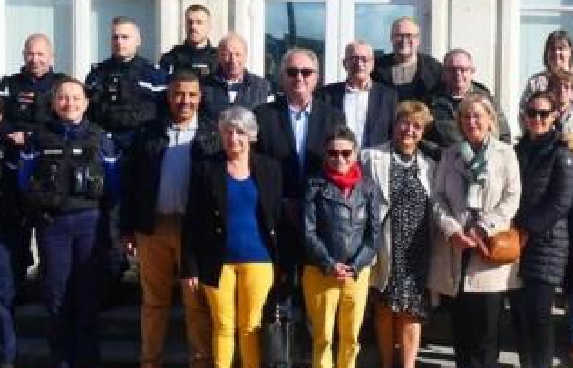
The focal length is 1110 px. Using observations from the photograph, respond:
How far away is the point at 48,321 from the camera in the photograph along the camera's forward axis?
25.4ft

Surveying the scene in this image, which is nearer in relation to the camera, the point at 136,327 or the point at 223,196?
the point at 223,196

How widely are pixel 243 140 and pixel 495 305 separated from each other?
178 centimetres

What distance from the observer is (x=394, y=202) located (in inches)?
260

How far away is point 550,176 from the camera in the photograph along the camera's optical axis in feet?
21.0

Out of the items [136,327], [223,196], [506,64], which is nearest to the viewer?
[223,196]

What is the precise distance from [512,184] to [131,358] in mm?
2747

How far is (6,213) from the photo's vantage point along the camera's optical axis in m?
7.07

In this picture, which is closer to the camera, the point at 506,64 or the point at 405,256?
the point at 405,256

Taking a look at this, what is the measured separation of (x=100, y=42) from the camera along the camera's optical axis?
421 inches

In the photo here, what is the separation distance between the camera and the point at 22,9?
1077cm

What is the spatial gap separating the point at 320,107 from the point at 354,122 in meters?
0.30

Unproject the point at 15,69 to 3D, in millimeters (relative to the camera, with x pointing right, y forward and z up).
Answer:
(-2531, 10883, 1075)

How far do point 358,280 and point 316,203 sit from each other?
20.2 inches

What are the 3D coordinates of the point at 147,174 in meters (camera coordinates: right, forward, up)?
(-0.80, 6.66, 0.05)

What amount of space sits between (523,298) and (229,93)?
227 centimetres

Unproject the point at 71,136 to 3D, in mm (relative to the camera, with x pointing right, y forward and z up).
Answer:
(-1279, 6897, 283)

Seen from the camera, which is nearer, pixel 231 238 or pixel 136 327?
pixel 231 238

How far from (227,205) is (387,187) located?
0.95m

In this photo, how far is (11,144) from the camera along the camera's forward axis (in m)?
7.07

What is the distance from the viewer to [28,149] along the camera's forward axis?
6.98m

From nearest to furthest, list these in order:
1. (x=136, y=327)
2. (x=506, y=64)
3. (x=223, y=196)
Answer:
(x=223, y=196)
(x=136, y=327)
(x=506, y=64)

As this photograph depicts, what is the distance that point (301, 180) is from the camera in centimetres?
680
